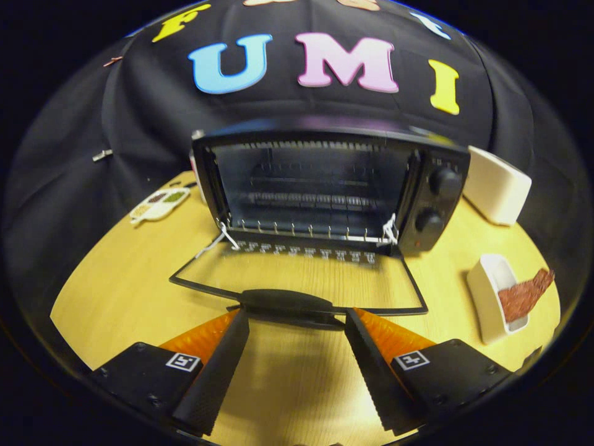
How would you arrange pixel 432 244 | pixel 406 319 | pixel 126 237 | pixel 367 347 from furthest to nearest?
pixel 126 237
pixel 432 244
pixel 406 319
pixel 367 347

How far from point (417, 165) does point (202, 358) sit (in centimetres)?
25.5

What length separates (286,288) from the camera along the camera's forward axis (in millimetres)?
236

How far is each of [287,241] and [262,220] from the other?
7.3 centimetres

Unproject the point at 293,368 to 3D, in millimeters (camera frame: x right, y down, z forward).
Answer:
(-3, 159, 145)

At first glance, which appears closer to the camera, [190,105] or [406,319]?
[406,319]

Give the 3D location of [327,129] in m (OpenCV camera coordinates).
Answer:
(0.030, -0.106, 0.180)

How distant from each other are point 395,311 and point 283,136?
24.2 centimetres

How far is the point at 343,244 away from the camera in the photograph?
0.252m

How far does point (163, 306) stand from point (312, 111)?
727 mm

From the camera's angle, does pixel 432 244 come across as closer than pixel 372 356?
No

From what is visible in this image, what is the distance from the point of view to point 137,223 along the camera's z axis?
410 mm

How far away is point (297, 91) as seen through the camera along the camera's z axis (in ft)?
1.816

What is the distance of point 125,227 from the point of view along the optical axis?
403 millimetres

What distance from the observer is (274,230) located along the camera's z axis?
282 mm

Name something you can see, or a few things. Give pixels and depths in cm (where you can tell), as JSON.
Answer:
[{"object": "small white dish", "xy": [484, 297]}, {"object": "larger white container", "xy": [497, 185]}, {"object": "black toaster oven", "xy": [426, 204], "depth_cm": 20.3}, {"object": "wooden table", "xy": [129, 279], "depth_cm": 25.2}]

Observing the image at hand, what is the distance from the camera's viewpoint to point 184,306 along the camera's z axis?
0.213 m

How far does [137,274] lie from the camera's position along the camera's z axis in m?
0.261
